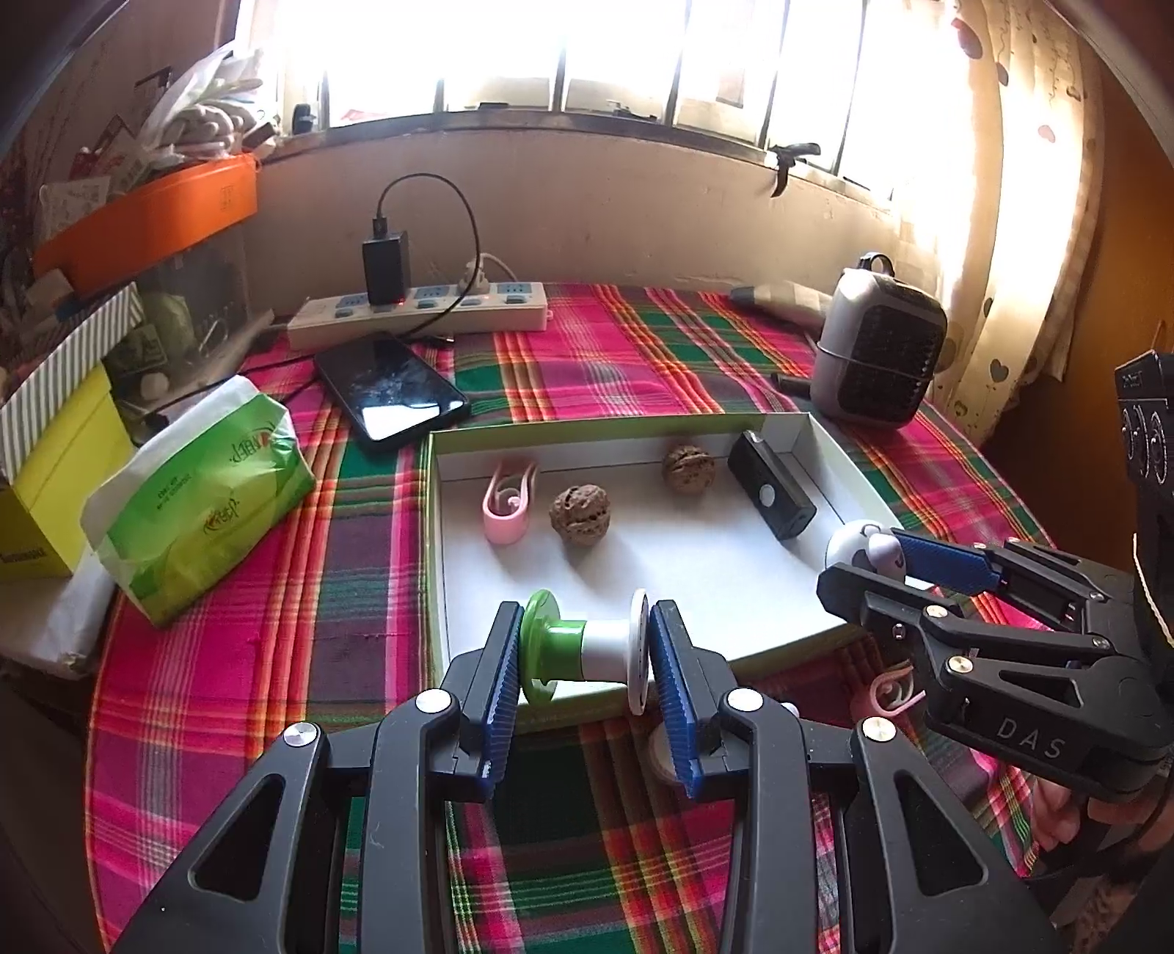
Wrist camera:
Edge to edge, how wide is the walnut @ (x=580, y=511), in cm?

3 centimetres

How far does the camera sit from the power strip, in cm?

38 centimetres

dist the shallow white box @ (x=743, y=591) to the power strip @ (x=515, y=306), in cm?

31 centimetres

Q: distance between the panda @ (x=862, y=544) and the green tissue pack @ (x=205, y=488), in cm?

30 centimetres

